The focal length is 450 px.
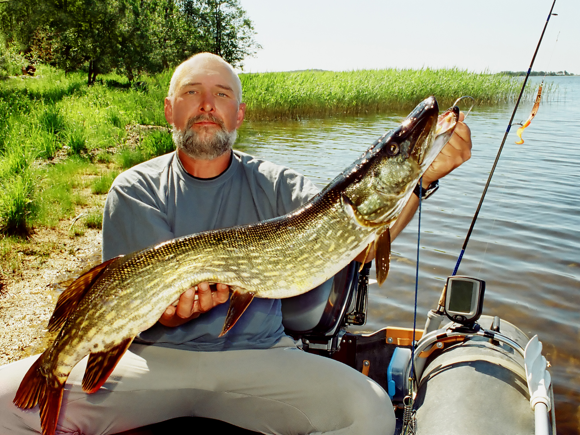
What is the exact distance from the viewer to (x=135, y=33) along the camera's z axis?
87.0 feet

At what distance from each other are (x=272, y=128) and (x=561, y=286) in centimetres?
1446

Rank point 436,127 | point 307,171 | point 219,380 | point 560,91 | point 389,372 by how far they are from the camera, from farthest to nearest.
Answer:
point 560,91 > point 307,171 > point 389,372 > point 219,380 > point 436,127

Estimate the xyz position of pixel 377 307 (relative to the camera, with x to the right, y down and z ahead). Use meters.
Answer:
(0.97, 0.99, 4.99)

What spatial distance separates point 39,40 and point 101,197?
34488mm

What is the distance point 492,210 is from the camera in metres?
7.50

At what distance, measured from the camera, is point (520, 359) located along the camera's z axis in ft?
8.09

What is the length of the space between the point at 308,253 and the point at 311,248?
3 centimetres

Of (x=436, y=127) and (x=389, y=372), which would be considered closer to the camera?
(x=436, y=127)

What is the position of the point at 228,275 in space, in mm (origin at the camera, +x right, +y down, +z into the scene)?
(-267, 252, 1949)

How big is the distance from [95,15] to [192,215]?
27.0 meters

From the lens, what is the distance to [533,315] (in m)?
4.74

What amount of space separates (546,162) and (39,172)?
35.2 ft

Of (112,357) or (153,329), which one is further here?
(153,329)

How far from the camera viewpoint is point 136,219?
7.96 feet

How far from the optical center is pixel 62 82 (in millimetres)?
22362

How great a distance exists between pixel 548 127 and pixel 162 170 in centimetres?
1701

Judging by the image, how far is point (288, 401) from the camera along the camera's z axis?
228 centimetres

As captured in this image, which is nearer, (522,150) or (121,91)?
(522,150)

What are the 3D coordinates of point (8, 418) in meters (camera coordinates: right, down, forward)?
(-1.30, 0.93, 2.09)

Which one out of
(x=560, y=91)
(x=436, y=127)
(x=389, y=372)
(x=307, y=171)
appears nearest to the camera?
(x=436, y=127)

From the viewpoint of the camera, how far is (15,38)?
32.7 m

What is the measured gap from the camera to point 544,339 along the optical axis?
438 centimetres
